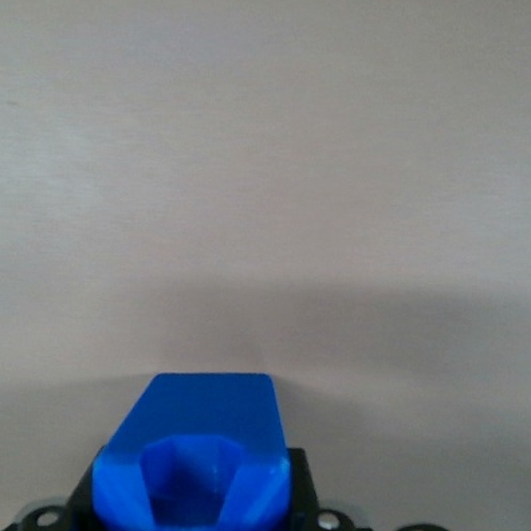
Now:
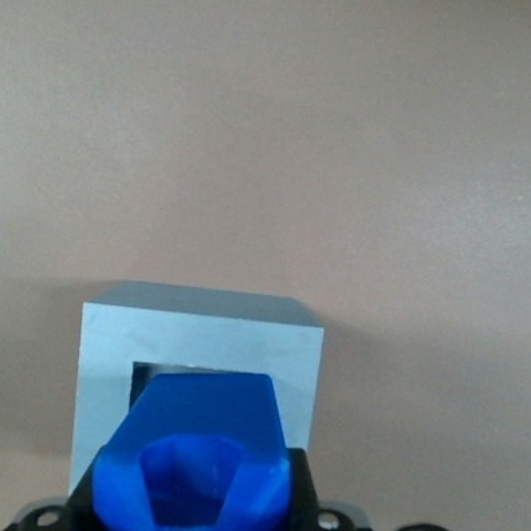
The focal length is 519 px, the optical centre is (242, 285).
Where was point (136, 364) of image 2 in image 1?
out of view
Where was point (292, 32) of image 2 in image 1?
out of view
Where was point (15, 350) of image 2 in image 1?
out of view
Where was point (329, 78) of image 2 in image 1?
out of view
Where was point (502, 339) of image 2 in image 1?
out of view
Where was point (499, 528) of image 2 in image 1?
out of view
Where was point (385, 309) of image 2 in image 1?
out of view
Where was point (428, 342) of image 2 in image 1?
out of view
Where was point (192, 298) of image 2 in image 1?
out of view
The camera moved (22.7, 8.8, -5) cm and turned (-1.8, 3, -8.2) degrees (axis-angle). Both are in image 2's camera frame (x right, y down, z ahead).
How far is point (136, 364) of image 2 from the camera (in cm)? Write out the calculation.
Same point in image 1: out of view, so can't triangulate
Estimated depth ≈ 19.6 cm
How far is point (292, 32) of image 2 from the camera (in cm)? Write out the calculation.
Same point in image 1: out of view, so can't triangulate
Estimated depth ≈ 25.8 cm
